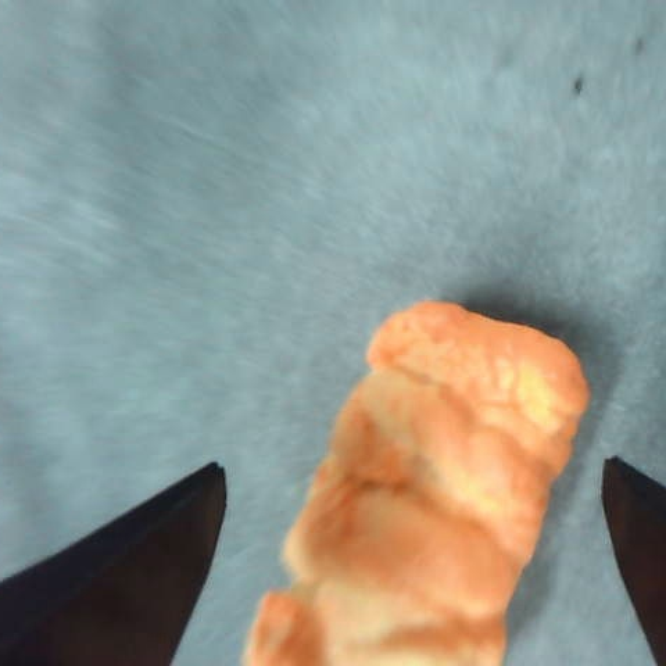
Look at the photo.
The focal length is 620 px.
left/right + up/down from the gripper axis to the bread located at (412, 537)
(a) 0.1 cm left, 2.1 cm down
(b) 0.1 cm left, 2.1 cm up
(a) 0.1 cm left, 2.1 cm down
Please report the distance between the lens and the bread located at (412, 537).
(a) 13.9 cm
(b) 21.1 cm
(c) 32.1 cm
(a) 13.9 cm
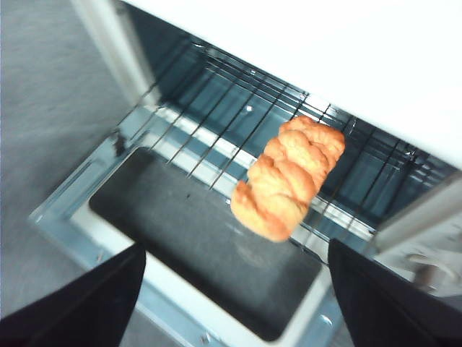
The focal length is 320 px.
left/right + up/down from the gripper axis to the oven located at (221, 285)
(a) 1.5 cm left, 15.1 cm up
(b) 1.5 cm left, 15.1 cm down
(b) 1.5 cm left, 15.1 cm down
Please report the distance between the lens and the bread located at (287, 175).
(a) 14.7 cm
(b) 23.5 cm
(b) 23.5 cm
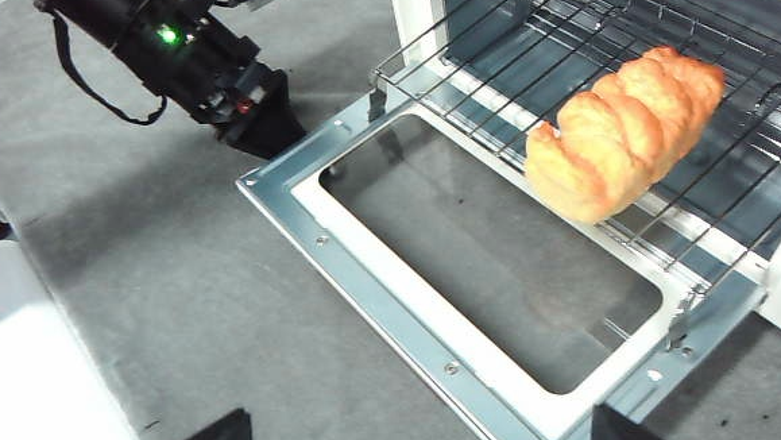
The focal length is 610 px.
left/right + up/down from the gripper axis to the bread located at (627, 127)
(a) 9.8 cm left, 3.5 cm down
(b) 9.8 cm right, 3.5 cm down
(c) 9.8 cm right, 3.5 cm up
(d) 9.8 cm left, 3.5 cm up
(c) 9.8 cm right, 3.5 cm up
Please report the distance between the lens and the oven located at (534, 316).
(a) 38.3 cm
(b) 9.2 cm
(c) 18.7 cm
(a) 38.3 cm
